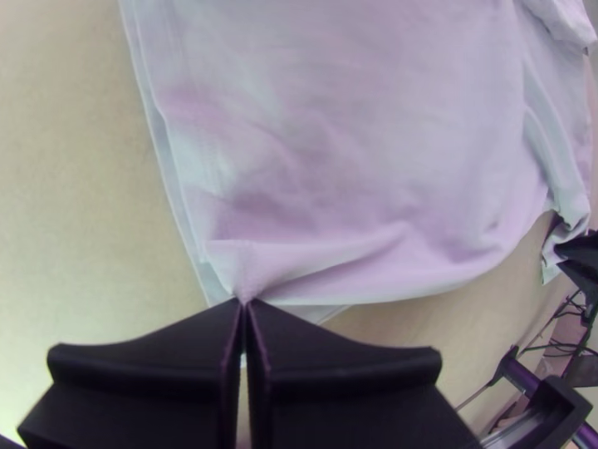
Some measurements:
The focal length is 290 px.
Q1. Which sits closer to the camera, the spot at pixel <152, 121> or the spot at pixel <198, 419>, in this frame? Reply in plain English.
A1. Of the spot at pixel <152, 121> and the spot at pixel <198, 419>, the camera is closer to the spot at pixel <198, 419>.

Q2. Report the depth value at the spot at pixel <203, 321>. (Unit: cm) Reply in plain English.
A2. The distance from the camera to the spot at pixel <203, 321> is 7 centimeters.

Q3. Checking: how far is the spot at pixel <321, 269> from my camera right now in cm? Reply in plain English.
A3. The distance from the camera to the spot at pixel <321, 269> is 14 centimeters.

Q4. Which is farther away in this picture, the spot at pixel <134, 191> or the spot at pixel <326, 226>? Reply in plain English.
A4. Of the two, the spot at pixel <134, 191> and the spot at pixel <326, 226>, the farther is the spot at pixel <326, 226>.

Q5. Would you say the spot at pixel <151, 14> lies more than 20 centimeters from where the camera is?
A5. no

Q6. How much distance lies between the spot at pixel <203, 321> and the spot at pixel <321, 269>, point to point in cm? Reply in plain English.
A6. Measured point to point, the spot at pixel <203, 321> and the spot at pixel <321, 269> are 8 centimeters apart.

